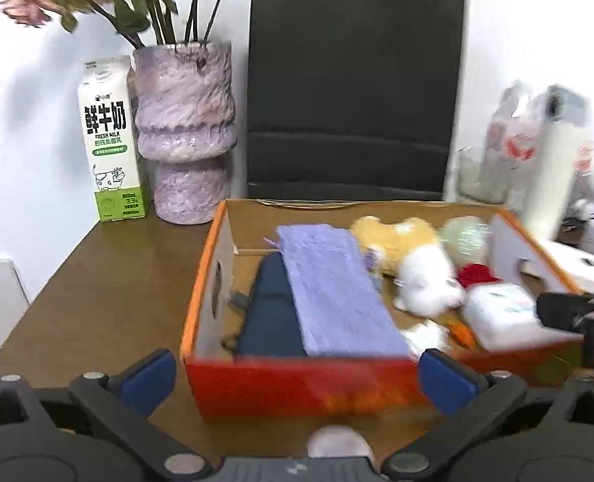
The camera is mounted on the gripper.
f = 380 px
(1) Which is farther from the spot the photo was taken from, point (284, 337) or point (178, 21)?
Solution: point (178, 21)
(2) dist point (178, 21) to point (284, 337)? I need it in centimetres. Just the number.
Solution: 40
(3) I'd like the distance from the camera to point (410, 65). I need it in centimetres. Just the number.
Solution: 40
